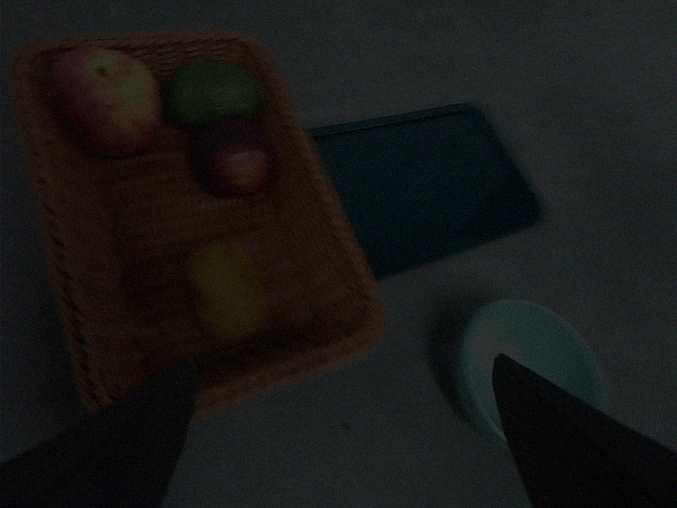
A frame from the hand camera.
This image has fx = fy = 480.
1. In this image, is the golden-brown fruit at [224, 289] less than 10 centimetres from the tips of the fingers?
no
